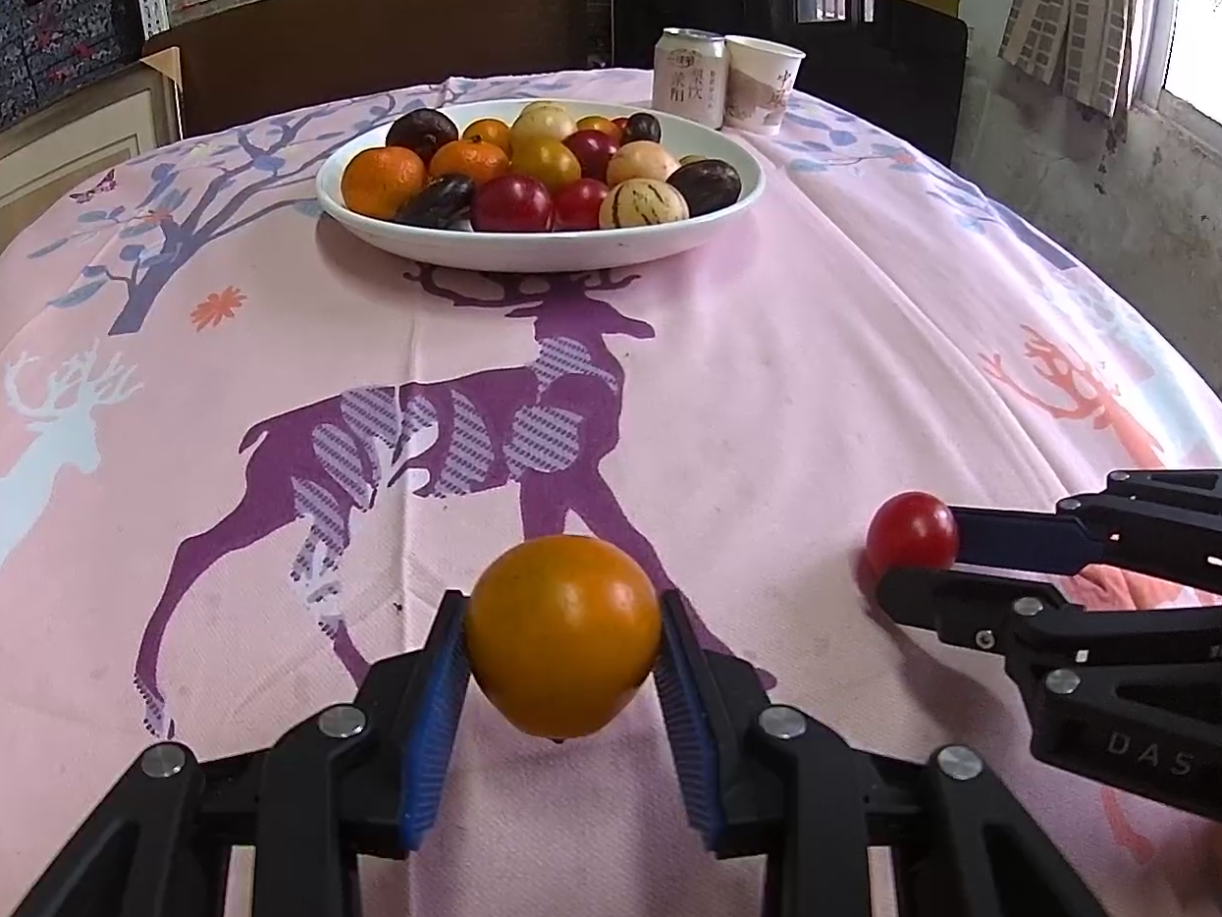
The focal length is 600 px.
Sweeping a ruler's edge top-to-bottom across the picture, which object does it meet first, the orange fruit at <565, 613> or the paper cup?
the paper cup
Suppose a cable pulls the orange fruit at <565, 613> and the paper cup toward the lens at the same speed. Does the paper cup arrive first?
no
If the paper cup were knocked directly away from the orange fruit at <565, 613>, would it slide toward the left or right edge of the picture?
right
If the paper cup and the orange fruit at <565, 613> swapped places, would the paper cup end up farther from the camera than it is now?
no
